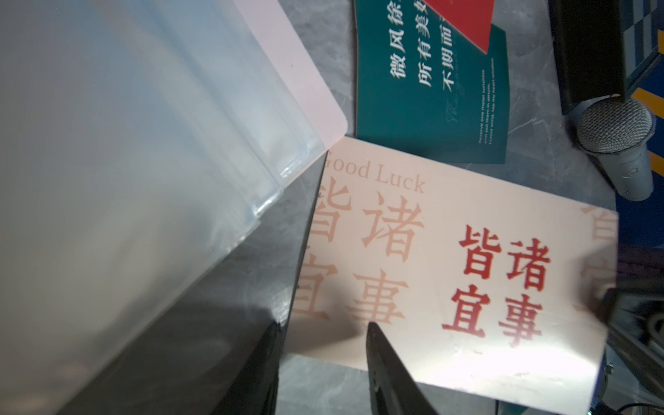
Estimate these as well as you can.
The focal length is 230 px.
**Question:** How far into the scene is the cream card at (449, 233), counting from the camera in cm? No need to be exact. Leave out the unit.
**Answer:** 11

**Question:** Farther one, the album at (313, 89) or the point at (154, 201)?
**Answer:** album at (313, 89)

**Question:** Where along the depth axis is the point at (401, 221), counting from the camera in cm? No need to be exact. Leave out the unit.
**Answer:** 11

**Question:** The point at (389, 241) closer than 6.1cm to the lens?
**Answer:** No

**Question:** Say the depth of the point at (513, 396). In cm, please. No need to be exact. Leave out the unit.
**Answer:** 11

